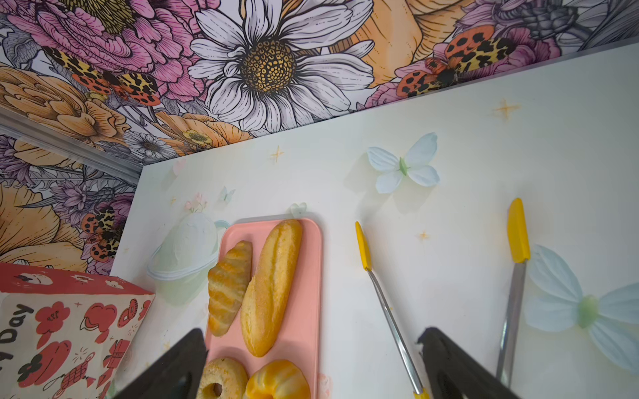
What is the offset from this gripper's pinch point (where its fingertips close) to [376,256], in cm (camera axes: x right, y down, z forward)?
(9.1, 1.5, 23.0)

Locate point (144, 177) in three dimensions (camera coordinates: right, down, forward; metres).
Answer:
(-0.528, -0.092, 0.698)

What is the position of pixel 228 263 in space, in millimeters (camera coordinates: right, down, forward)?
(-152, 92, 397)

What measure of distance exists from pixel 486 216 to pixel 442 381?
268mm

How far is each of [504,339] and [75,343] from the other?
23.17 inches

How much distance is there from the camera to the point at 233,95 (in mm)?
416

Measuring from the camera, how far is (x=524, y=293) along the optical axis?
245mm

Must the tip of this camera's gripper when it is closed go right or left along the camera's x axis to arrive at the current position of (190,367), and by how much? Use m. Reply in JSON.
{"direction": "left", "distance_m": 0.046}

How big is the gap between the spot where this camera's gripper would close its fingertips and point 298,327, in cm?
27.4

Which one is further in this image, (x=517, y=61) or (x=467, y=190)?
(x=517, y=61)

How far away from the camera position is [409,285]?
0.295 meters

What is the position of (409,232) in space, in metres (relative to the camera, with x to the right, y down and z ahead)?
(0.135, 0.032, 0.315)

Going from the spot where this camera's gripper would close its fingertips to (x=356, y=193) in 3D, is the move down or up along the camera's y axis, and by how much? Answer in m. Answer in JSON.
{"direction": "up", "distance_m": 0.074}

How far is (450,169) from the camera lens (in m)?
0.316

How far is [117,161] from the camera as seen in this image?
69.1 cm

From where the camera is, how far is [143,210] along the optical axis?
2.127 feet

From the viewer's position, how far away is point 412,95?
389 millimetres

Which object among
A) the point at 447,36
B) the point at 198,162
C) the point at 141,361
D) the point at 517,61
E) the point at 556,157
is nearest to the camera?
the point at 556,157

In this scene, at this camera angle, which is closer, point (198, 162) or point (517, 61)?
point (517, 61)

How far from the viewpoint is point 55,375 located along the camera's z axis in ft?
1.066

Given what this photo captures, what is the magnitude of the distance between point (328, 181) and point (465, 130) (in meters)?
0.216

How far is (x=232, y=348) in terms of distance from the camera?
1.235 ft

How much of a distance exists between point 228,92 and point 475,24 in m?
0.383

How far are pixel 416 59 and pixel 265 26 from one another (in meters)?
0.219

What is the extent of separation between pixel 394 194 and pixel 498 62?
0.753ft

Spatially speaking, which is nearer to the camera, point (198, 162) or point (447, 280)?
point (447, 280)

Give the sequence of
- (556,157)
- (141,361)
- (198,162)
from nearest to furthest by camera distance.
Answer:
1. (556,157)
2. (141,361)
3. (198,162)
